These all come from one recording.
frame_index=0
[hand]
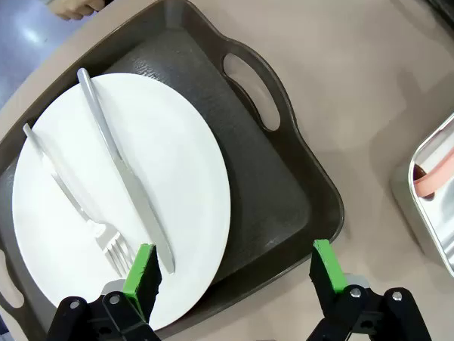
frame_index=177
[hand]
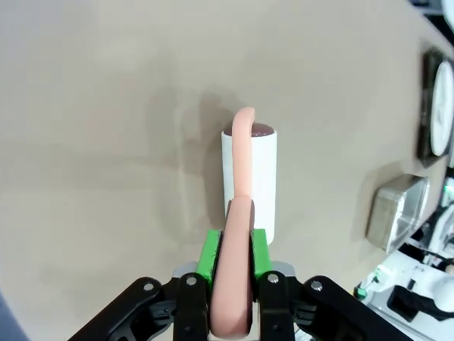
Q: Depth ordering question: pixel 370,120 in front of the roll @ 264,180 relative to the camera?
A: No.
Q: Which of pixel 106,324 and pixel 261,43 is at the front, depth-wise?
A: The nearer one is pixel 106,324.
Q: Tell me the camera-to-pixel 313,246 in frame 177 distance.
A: Somewhere near 361 millimeters.
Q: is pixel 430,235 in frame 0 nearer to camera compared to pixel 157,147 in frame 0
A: Yes.
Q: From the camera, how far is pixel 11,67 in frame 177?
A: 129 millimeters from the camera.
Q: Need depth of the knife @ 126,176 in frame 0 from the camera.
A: The depth is 241 millimeters.
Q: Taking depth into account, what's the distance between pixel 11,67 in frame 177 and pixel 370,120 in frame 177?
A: It's about 425 millimeters.
